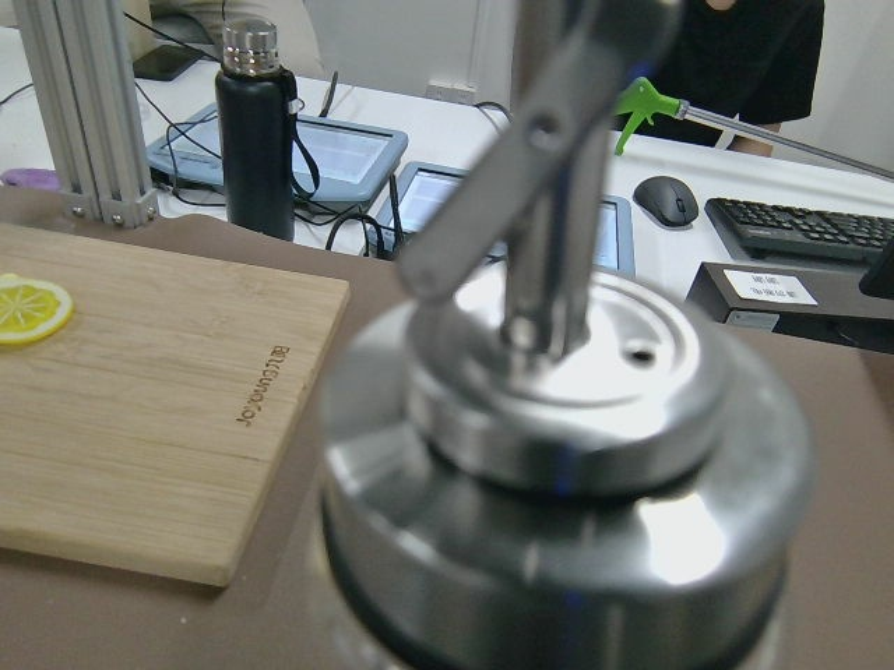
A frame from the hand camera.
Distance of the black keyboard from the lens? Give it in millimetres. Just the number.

830

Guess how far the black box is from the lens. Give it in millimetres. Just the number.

616

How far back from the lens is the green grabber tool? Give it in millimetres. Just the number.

988

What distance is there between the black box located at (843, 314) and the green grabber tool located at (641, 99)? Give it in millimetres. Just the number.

510

